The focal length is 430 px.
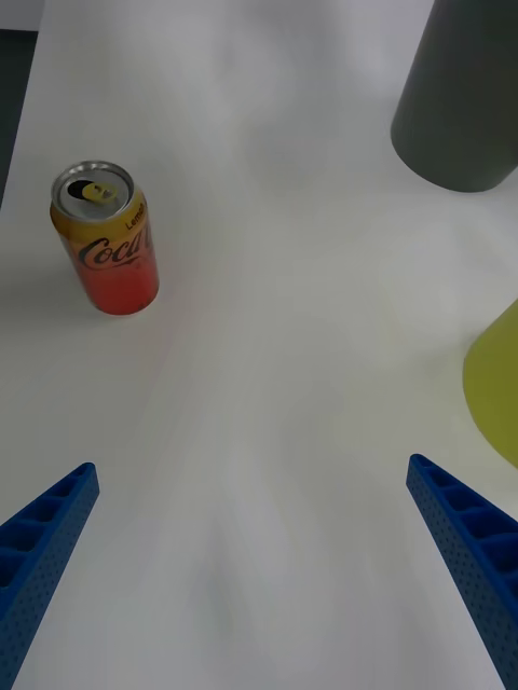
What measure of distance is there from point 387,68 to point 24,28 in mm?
1840

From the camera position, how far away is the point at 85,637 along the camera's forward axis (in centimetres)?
27.7

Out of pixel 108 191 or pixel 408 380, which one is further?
pixel 408 380

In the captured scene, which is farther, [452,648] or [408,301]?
[408,301]

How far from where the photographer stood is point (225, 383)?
0.37 m

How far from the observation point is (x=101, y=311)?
379mm

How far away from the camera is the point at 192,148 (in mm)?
484

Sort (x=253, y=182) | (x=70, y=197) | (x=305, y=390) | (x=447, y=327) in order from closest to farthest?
(x=70, y=197)
(x=305, y=390)
(x=447, y=327)
(x=253, y=182)

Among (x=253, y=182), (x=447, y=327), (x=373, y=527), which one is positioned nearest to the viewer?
(x=373, y=527)

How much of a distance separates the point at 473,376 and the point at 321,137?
0.34 metres

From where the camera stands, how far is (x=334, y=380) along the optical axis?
1.255 ft

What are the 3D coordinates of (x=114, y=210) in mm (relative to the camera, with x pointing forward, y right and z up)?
(280, -93, 92)

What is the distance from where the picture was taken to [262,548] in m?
0.32

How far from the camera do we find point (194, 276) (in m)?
0.41

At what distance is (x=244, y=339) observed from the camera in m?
0.39

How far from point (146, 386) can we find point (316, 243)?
232 millimetres

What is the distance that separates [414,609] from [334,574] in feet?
0.21

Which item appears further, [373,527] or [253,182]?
[253,182]

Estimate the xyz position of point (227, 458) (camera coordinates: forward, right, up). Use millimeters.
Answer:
(340, -22, -88)

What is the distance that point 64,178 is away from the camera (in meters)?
0.29

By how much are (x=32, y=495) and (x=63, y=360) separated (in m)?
0.11

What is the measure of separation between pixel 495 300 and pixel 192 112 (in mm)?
410

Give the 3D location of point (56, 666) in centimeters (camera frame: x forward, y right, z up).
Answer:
(26.8, -12.7, -20.4)
